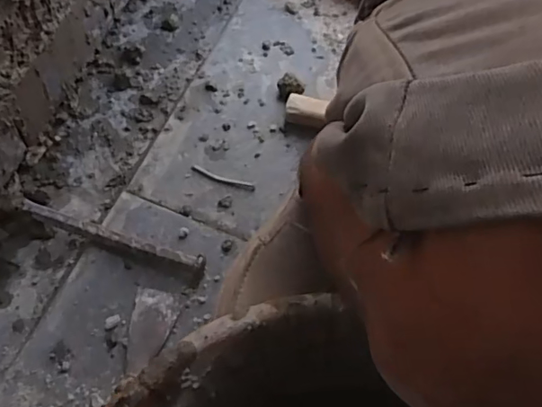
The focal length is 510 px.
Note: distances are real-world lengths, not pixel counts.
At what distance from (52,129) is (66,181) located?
0.07 metres

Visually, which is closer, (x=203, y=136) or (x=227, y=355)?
(x=227, y=355)

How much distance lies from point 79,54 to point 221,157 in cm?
21.6

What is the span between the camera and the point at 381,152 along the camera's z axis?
11.9 centimetres

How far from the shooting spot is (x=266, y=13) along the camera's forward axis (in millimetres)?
672

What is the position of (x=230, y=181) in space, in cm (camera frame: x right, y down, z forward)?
(-4.5, -2.3, 54.9)

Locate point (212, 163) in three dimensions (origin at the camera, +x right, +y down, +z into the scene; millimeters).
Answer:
(-65, -43, 558)

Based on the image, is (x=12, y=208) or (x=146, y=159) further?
(x=146, y=159)

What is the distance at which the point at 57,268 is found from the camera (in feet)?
1.63

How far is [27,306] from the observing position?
1.557 ft

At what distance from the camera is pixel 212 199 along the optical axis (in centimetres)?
53.6

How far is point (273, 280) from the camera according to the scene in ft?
1.42

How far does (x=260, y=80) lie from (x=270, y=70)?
2.0cm

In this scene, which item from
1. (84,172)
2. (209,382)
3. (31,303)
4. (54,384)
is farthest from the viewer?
(84,172)

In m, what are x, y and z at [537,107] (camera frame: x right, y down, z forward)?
(0.047, -0.017, 0.099)

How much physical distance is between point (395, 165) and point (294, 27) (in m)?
0.59

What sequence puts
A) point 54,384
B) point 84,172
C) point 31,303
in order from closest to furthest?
point 54,384
point 31,303
point 84,172

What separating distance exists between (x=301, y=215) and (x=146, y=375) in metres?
0.21

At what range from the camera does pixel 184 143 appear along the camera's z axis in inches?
22.39

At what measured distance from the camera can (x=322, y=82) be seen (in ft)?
2.05

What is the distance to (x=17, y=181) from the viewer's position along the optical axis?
529mm

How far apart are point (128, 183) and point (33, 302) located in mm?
157

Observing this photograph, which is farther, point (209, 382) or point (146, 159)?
point (146, 159)
